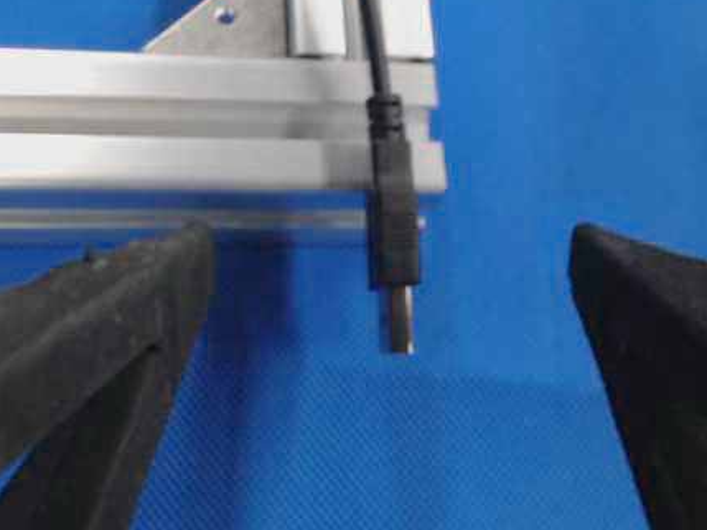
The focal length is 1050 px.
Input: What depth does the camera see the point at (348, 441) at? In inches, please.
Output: Approx. 8.5in.
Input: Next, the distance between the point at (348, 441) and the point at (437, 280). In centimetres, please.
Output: Approx. 4.1cm.
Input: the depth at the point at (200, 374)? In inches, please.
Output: Approx. 8.4in.
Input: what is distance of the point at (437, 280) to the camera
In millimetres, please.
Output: Approx. 231mm.
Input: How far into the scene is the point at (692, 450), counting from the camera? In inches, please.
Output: Approx. 4.8in.
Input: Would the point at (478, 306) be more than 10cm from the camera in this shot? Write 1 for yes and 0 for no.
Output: 1
